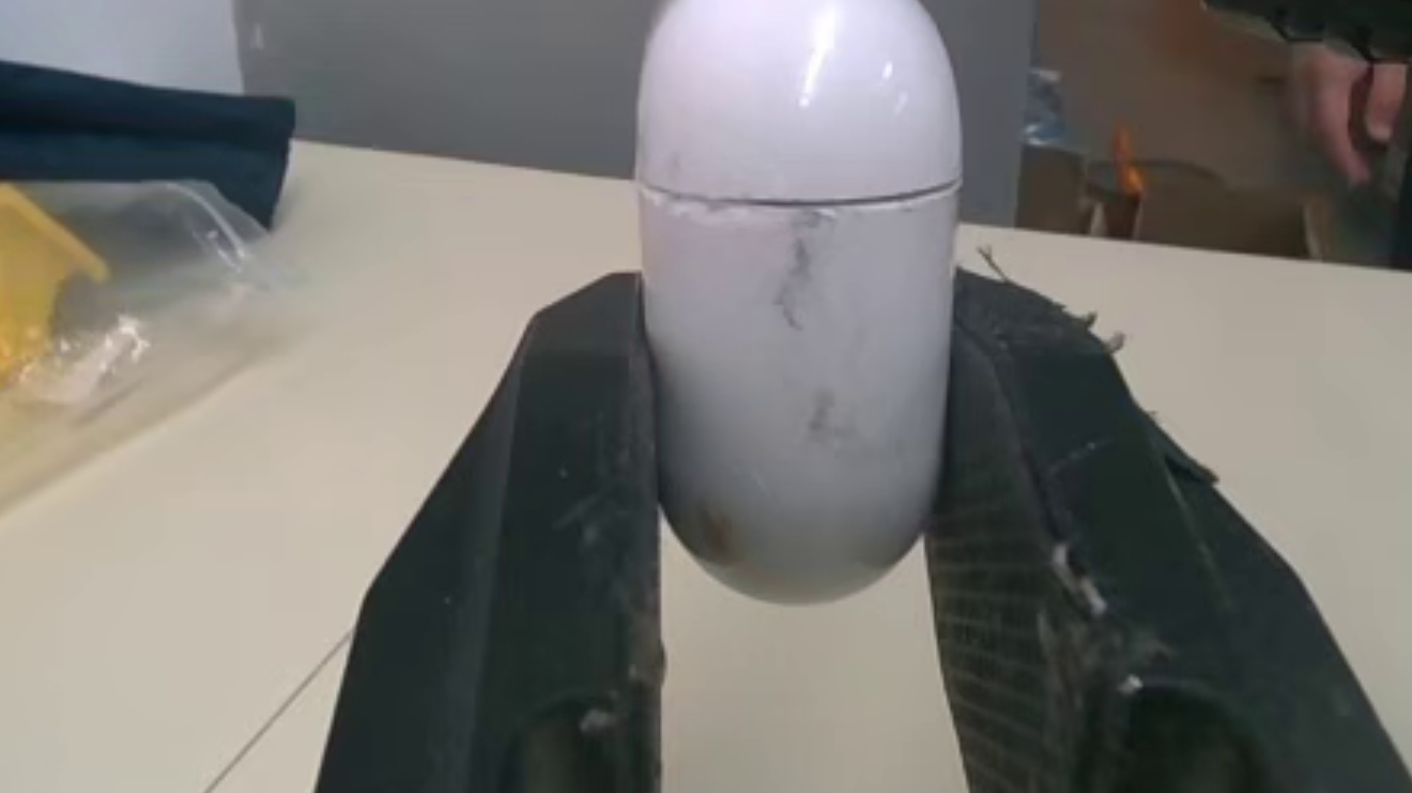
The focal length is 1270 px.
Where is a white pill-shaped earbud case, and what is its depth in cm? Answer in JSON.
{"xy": [794, 252], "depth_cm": 7.6}
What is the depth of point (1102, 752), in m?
0.06
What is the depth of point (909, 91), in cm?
7.8
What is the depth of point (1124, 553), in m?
0.06
